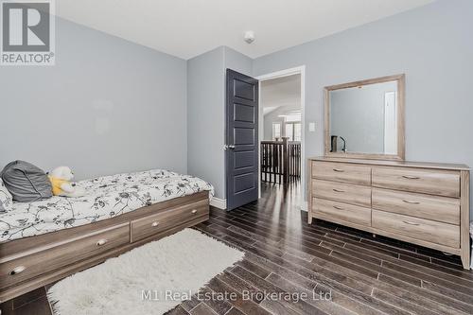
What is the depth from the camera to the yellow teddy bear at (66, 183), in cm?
205.3
